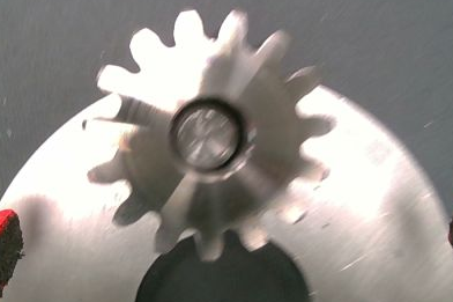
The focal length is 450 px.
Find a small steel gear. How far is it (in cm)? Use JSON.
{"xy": [209, 156], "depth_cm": 9.0}
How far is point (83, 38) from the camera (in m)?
0.123
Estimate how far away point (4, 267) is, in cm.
8.8
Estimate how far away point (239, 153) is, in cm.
9.0
